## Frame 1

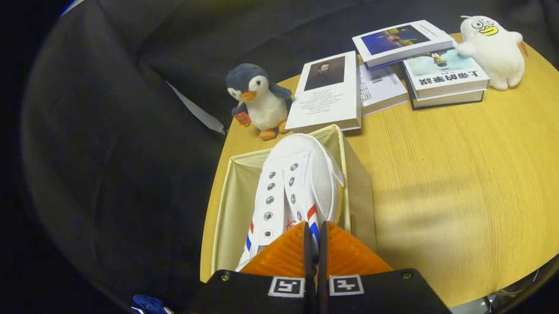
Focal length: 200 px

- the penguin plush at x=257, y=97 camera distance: 469 millimetres.
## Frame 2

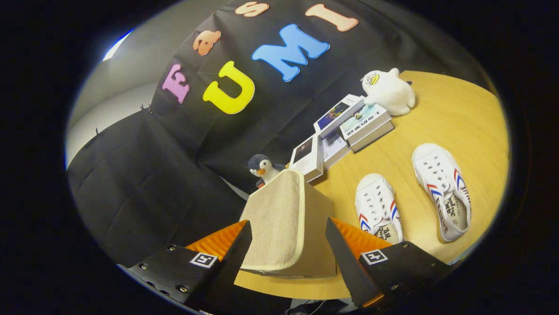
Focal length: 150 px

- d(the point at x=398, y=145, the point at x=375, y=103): 191 millimetres.
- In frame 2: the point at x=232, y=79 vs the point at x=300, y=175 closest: The point at x=300, y=175.
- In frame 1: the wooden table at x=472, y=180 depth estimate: 221 millimetres.
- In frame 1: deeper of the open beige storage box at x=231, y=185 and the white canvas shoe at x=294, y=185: The open beige storage box.
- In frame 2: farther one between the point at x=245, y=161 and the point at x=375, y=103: The point at x=245, y=161.
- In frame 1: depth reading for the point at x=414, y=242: 246 millimetres.
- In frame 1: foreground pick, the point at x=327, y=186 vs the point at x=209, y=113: The point at x=327, y=186.
